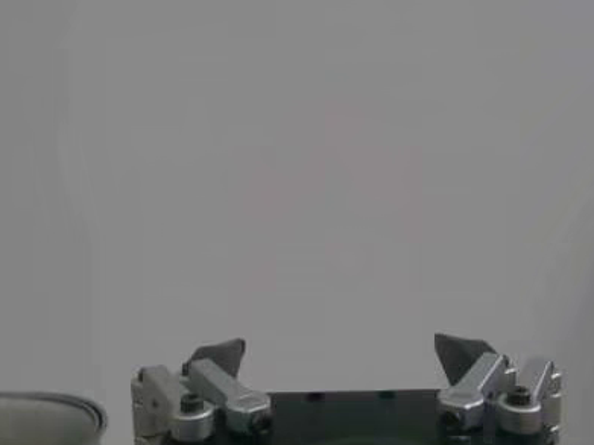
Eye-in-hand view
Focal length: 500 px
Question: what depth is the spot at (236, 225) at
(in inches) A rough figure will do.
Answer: Maybe 23 in.

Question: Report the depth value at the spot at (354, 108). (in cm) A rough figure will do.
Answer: About 59 cm.

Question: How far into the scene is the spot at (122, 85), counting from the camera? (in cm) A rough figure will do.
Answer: The spot at (122, 85) sits about 61 cm away.

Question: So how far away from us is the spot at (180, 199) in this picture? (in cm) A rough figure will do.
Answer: Looks like 60 cm.

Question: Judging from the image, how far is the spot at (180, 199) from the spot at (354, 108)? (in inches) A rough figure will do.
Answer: Somewhere around 9 in.

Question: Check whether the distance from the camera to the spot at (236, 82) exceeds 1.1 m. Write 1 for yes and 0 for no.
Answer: 0

